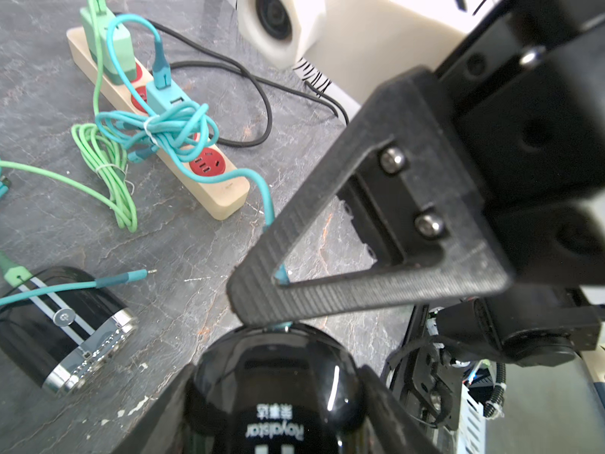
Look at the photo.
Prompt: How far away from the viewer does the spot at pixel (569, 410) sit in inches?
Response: 17.4

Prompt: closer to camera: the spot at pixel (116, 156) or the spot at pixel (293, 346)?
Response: spot at pixel (293, 346)

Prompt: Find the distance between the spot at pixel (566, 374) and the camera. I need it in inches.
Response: 19.3

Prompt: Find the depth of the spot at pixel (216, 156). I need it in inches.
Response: 10.4

